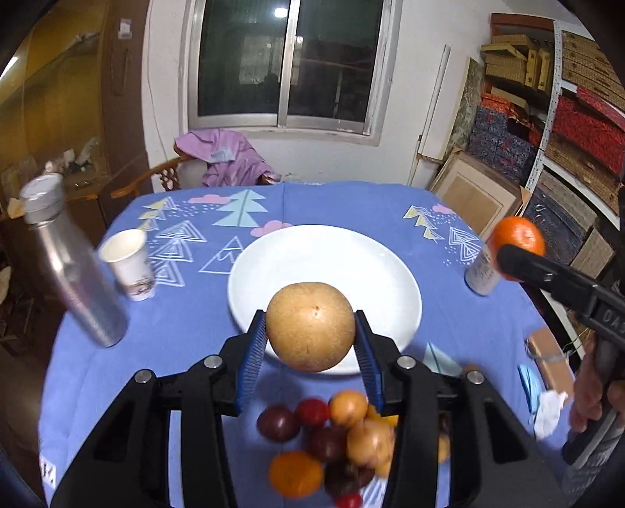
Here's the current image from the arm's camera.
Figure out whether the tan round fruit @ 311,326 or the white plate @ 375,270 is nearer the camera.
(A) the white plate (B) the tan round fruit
(B)
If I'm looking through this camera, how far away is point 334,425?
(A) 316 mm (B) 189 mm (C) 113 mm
(B)
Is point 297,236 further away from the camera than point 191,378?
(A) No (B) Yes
(B)
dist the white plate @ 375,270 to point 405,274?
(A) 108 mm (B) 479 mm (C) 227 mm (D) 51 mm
(D)
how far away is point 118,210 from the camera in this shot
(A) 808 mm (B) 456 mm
(A)
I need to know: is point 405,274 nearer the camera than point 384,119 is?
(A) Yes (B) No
(A)
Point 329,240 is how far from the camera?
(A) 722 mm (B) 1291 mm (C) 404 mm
(C)
